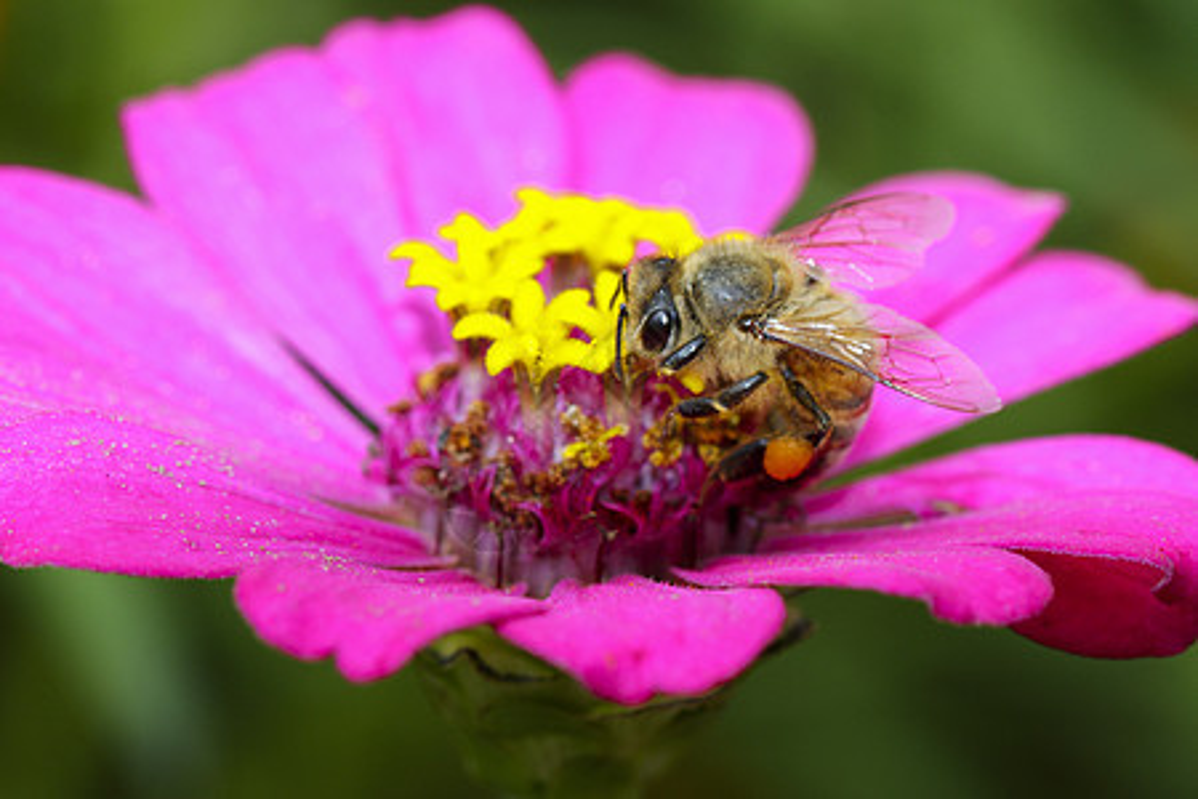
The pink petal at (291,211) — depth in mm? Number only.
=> 101
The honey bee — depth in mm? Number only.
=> 82
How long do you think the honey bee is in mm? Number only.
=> 12
